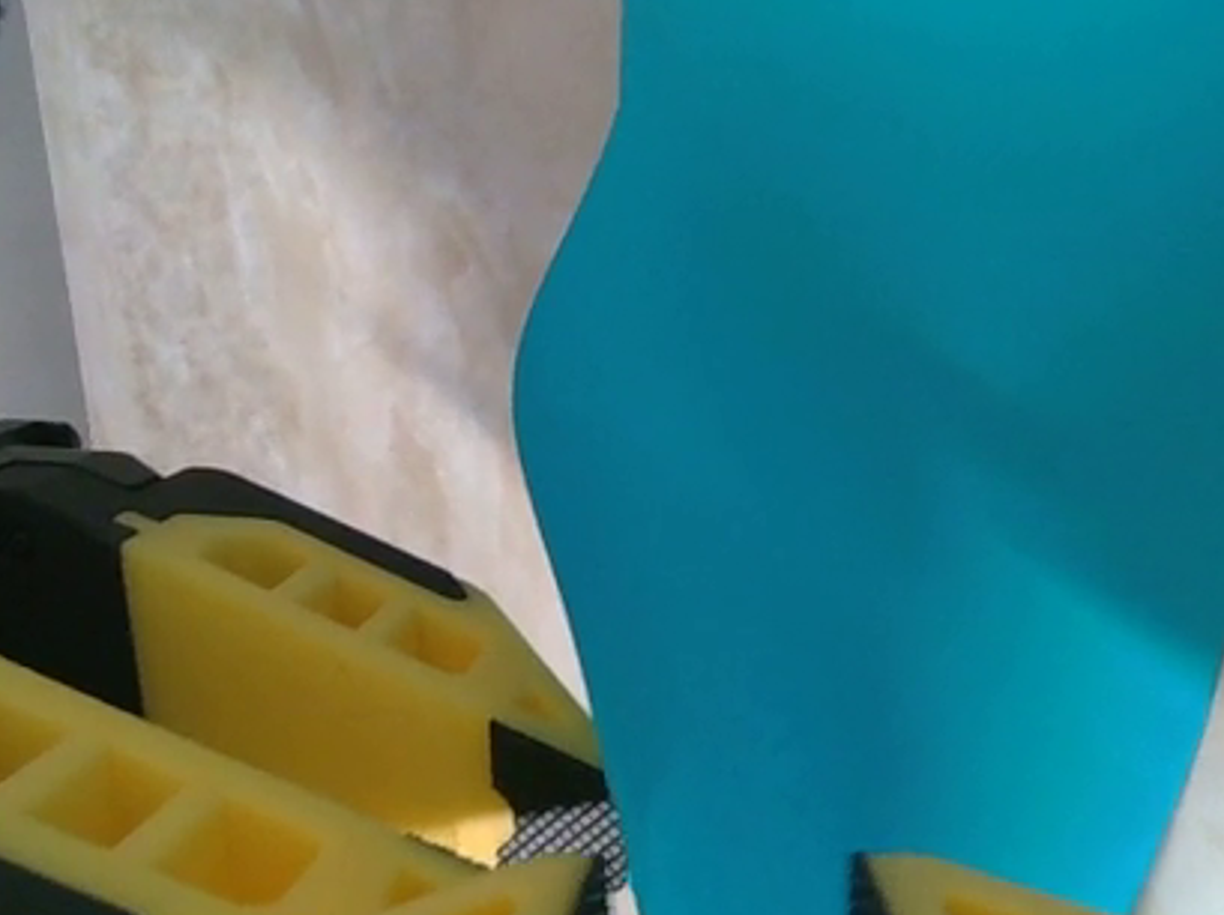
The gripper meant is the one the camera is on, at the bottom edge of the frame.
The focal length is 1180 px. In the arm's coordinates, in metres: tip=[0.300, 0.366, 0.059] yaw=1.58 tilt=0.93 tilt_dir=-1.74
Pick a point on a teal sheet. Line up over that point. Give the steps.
Teal sheet: pixel (914, 348)
Going straight down, the gripper lands at: (1087, 728)
Error right in the image ≈ -0.026 m
Error up in the image ≈ 0.035 m
Image right, in the arm's axes = (cos(yaw), sin(yaw)) = (cos(1.58), sin(1.58)) = (-0.009, 1.000)
Image up, in the arm's axes = (-sin(yaw), cos(yaw)) = (-1.000, -0.009)
Move = error right × image right + error up × image up = -0.026 × (-0.009, 1.000) + 0.035 × (-1.000, -0.009) = (-0.035, -0.026) m
New position = tip + move = (0.300, 0.366) + (-0.035, -0.026) = (0.265, 0.340) m
Length of the move = √((-0.035)² + (-0.026)²) = 0.044 m
Lined up already (within 0.02 m)? 0.044 ≥ 0.02, so no
